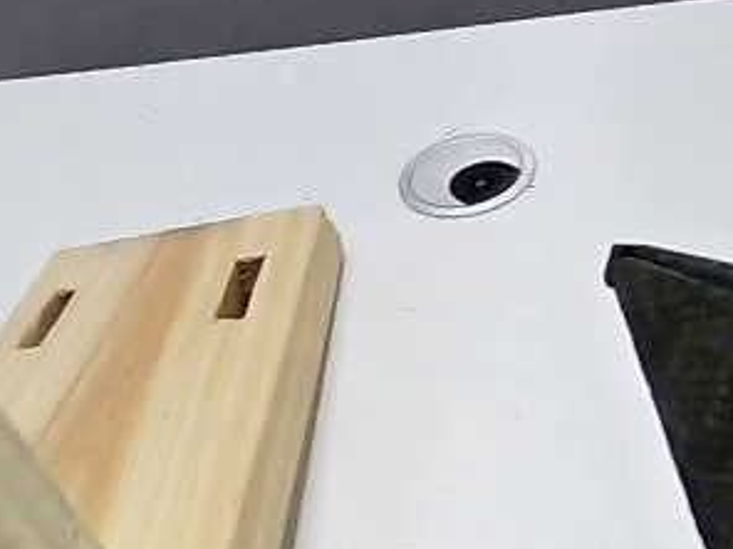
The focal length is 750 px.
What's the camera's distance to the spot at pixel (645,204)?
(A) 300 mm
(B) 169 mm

(A) 300 mm

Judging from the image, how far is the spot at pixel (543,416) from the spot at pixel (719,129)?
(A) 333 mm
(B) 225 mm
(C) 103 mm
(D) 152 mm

(D) 152 mm

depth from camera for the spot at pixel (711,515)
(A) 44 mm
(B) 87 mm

(B) 87 mm

